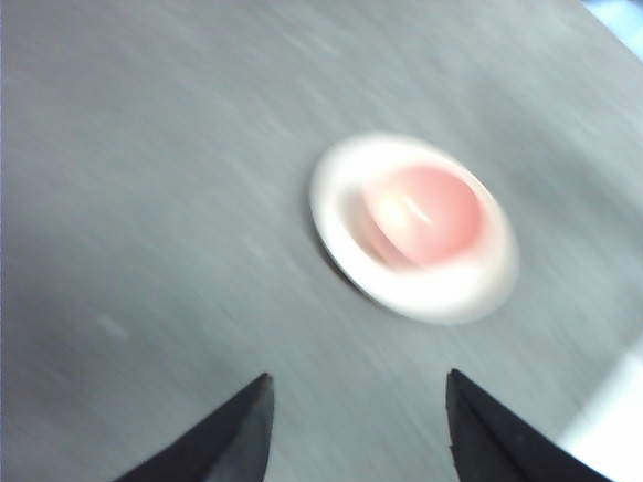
The white plate @ x=460, y=290 sits 36.8cm from the gripper's fingertips.
